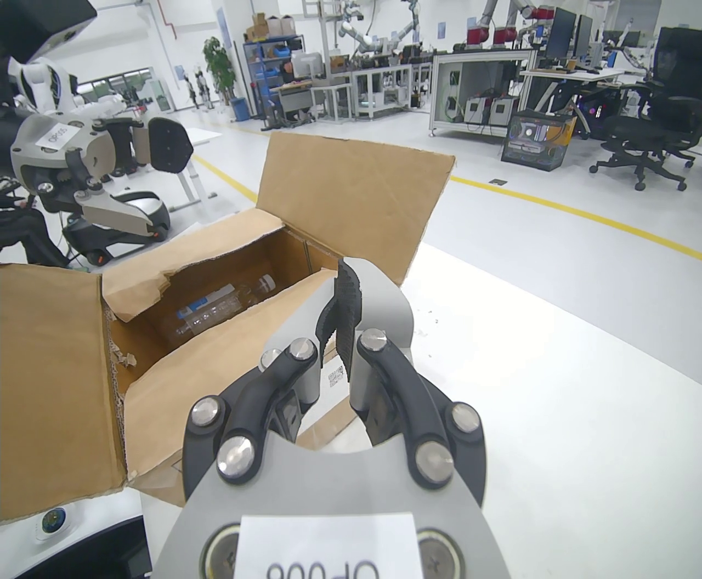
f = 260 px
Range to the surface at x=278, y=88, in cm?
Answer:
426.0 centimeters
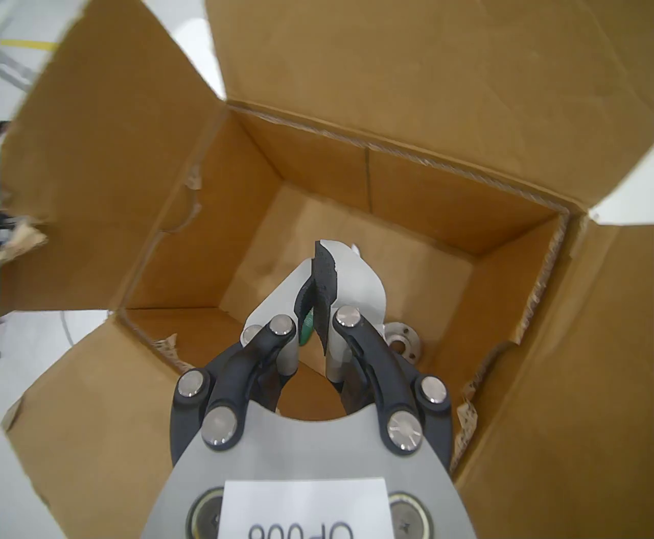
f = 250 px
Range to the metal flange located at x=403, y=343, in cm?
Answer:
28.4 centimeters
